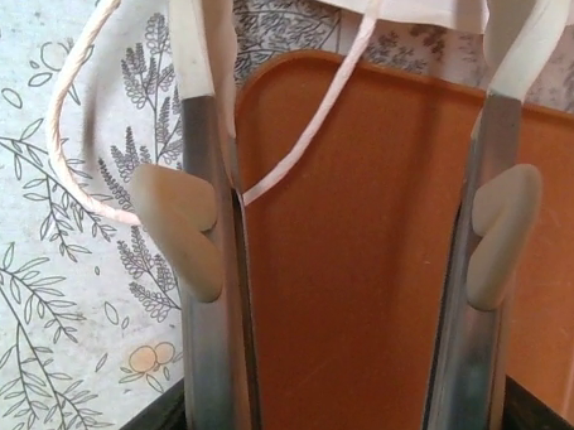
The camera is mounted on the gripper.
the spot at pixel (361, 158) depth from viewpoint (millimeters)	207
the spot at pixel (66, 275) distance to camera (millimeters)	166
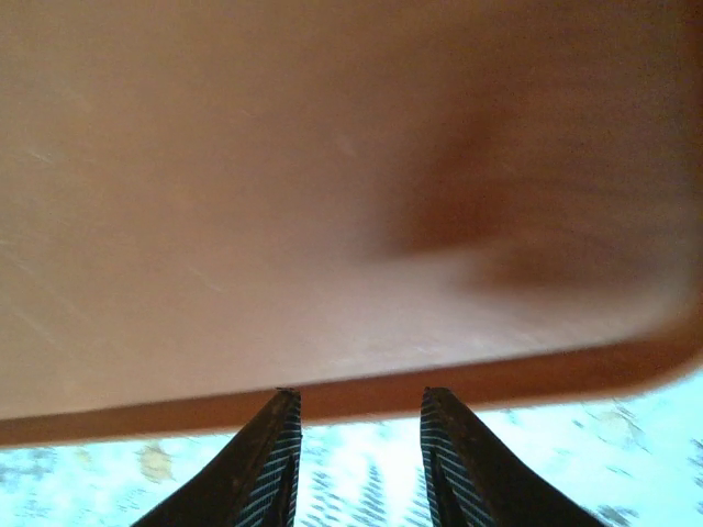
the spot at pixel (247, 155) depth from viewpoint (millimeters)	130
the spot at pixel (644, 490) distance to camera (millimeters)	123
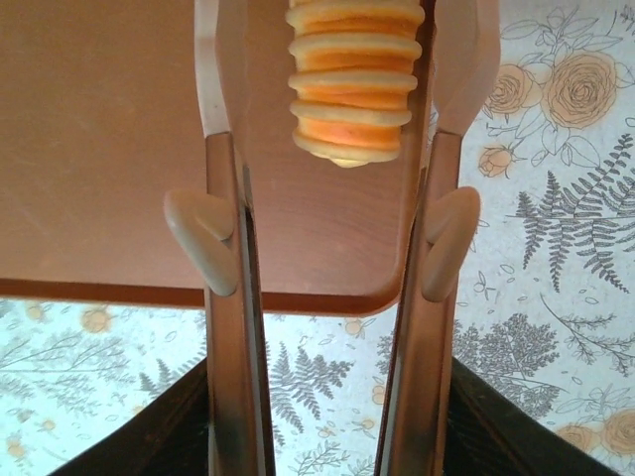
the spot at pixel (291, 119) depth from viewpoint (millimeters)	221
the spot at pixel (283, 357) distance to camera (millimeters)	270
